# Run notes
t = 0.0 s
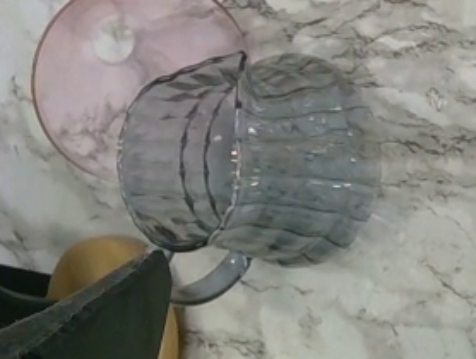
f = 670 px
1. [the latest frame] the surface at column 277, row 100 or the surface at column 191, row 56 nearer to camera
the surface at column 277, row 100
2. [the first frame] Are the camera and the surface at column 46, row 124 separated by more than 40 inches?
nope
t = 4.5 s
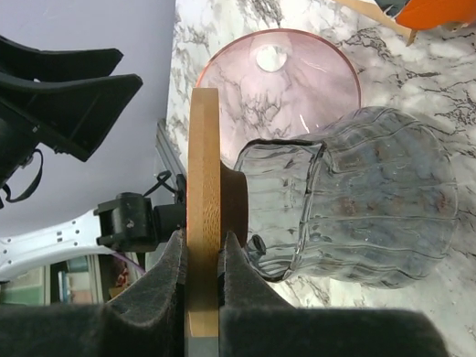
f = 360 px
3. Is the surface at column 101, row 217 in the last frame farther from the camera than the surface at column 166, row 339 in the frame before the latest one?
yep
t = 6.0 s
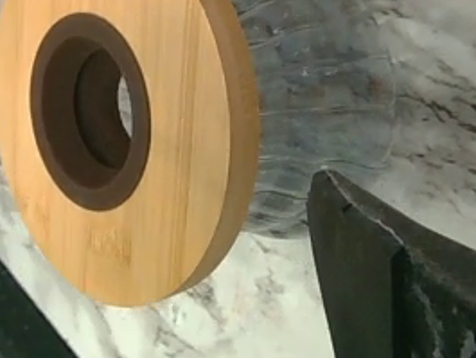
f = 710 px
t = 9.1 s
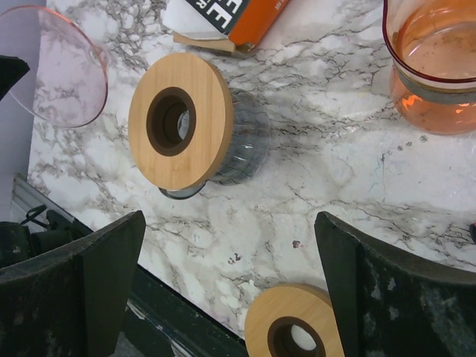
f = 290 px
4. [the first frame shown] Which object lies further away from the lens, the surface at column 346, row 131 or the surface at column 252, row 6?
the surface at column 252, row 6
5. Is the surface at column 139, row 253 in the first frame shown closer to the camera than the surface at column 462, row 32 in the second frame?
nope
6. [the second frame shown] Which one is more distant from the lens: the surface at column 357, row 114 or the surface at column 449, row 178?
the surface at column 357, row 114
